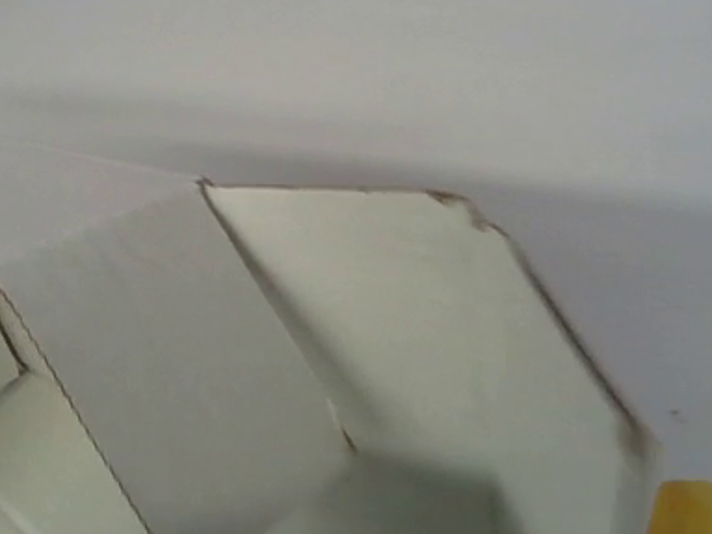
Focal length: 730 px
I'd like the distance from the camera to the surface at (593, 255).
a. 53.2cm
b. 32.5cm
b. 32.5cm

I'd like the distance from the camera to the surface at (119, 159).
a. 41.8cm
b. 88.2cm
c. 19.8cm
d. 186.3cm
a. 41.8cm

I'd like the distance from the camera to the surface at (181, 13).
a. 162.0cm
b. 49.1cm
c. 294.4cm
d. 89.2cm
b. 49.1cm

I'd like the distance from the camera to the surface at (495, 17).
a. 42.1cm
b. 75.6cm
a. 42.1cm

